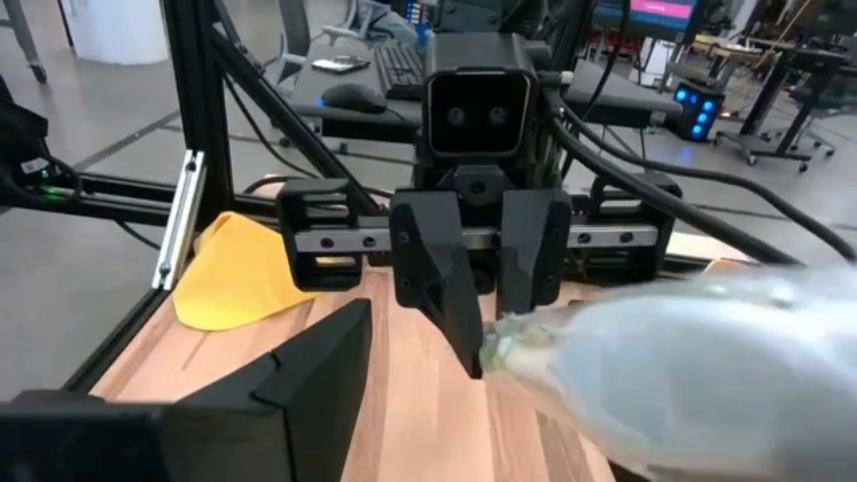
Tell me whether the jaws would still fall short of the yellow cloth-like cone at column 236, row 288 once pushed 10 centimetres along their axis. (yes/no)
Yes.

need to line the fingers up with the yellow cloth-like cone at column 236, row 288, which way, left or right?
Left.

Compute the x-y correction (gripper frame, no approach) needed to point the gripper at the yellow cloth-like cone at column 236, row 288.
Left by 19.8 centimetres and down by 13.4 centimetres.

